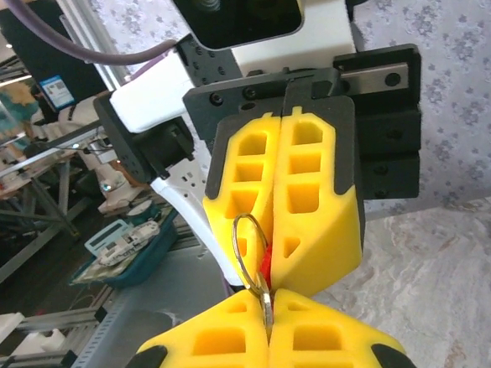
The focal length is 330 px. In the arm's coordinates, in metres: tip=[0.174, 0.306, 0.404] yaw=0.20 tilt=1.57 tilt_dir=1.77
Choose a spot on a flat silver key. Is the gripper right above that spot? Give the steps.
Flat silver key: pixel (265, 303)
Going straight down, the gripper lands at: (268, 308)
Offset right in the image ≈ 0.002 m
Offset up in the image ≈ -0.009 m
Image right, in the arm's axes = (cos(yaw), sin(yaw)) = (cos(0.20), sin(0.20)) = (0.980, 0.199)
Image up, in the arm's axes = (-sin(yaw), cos(yaw)) = (-0.199, 0.980)
Move = offset right · image right + offset up · image up = 0.002 · (0.980, 0.199) + (-0.009) · (-0.199, 0.980) = (0.004, -0.008) m
New position = tip + move = (0.174, 0.306) + (0.004, -0.008) = (0.178, 0.298) m
Length of the move = √(0.004² + (-0.008)²) = 0.009 m
Lined up (within 0.02 m)? 0.009 < 0.02, so yes
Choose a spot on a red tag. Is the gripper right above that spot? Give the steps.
Red tag: pixel (265, 260)
Going straight down, the gripper lands at: (268, 308)
Offset right in the image ≈ 0.003 m
Offset up in the image ≈ 0.008 m
Image right, in the arm's axes = (cos(yaw), sin(yaw)) = (cos(0.20), sin(0.20)) = (0.980, 0.199)
Image up, in the arm's axes = (-sin(yaw), cos(yaw)) = (-0.199, 0.980)
Move = offset right · image right + offset up · image up = 0.003 · (0.980, 0.199) + 0.008 · (-0.199, 0.980) = (0.001, 0.008) m
New position = tip + move = (0.174, 0.306) + (0.001, 0.008) = (0.175, 0.314) m
Length of the move = √(0.001² + 0.008²) = 0.008 m
Lined up (within 0.02 m)? 0.008 < 0.02, so yes
